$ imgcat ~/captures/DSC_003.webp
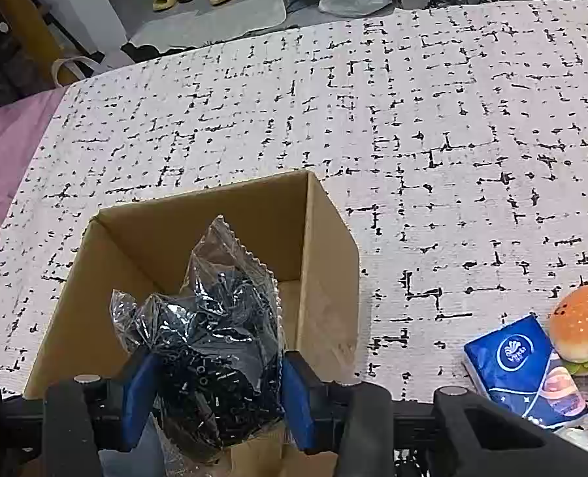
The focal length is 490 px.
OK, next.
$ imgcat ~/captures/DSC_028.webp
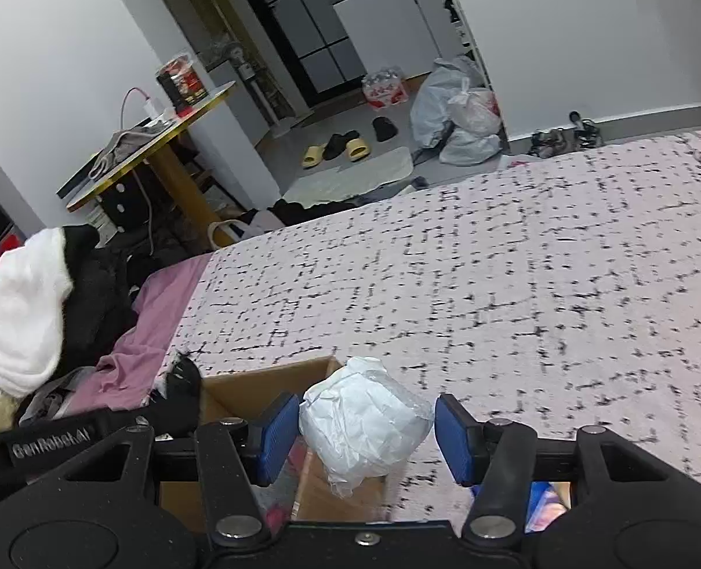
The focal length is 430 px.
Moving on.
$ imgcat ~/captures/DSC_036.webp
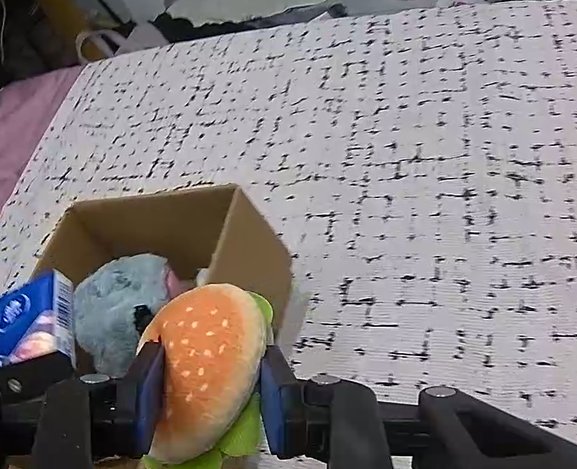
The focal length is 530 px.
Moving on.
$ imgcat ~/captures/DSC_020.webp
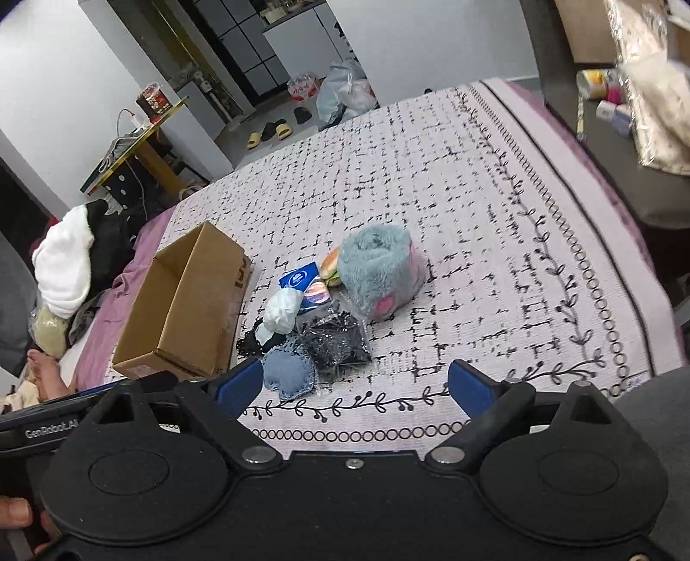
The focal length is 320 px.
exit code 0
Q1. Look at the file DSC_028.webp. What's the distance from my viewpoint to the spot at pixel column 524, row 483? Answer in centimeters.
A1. About 6.6 centimeters.

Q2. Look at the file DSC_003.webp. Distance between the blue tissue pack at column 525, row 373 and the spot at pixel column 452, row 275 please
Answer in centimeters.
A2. About 9.5 centimeters.

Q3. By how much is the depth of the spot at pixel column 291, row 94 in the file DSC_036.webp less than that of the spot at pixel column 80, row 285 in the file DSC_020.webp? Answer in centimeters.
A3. 15.1 centimeters.

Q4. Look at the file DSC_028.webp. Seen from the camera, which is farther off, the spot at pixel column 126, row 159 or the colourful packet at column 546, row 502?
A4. The spot at pixel column 126, row 159.

